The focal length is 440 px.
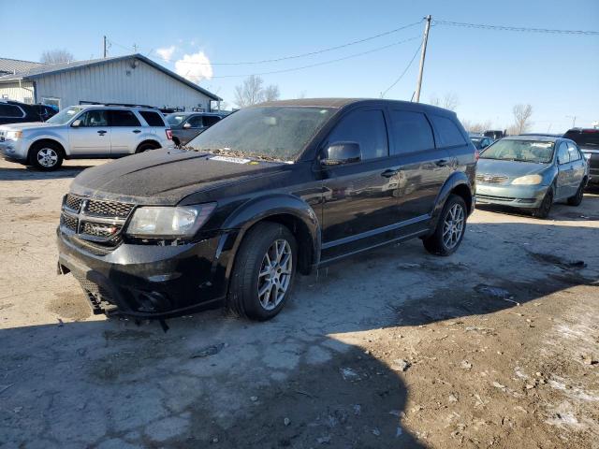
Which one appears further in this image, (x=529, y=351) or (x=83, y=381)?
(x=529, y=351)

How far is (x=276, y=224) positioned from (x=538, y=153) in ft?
28.2

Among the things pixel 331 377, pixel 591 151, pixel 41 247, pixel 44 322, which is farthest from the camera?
pixel 591 151

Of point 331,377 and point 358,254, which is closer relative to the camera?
point 331,377

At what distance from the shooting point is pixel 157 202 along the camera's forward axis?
9.96 ft

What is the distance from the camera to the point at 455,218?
603 centimetres

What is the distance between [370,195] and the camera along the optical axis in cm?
444

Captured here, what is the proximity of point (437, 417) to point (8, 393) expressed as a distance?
257cm

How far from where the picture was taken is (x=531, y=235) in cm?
770

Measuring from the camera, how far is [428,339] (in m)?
3.62

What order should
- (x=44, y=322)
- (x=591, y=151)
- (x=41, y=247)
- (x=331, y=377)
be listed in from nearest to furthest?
(x=331, y=377) < (x=44, y=322) < (x=41, y=247) < (x=591, y=151)

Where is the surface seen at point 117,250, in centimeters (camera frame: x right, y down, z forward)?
(-126, 18, 305)

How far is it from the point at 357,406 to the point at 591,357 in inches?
83.5

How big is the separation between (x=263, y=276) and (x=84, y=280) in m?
1.34

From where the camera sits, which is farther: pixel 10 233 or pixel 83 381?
pixel 10 233

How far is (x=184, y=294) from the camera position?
3080mm

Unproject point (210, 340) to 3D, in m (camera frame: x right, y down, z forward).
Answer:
(-0.69, 0.89, 3.39)

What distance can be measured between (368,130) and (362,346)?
2.25 meters

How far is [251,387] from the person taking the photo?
9.24ft

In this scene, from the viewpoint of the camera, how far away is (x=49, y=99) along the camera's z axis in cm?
2469

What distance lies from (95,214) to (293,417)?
6.54ft

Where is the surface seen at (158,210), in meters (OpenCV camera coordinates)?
(-0.97, -0.10, 3.03)

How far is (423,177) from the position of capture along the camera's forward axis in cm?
520
